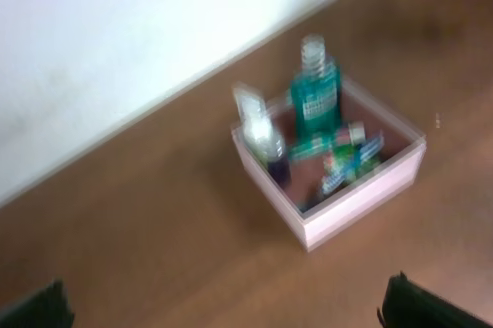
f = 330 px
Is 10 centimetres more than the distance from the fingertips to the shallow white-walled box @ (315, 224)? Reply YES or NO.
=> NO
Robot, how far forward along the approach axis is the teal mouthwash bottle @ (315, 88) from your fingertips? Report lengths in cm. No need to be exact.
=> 41 centimetres
is the teal mouthwash bottle @ (315, 88) left of the jaws
Reply YES or NO.
=> NO
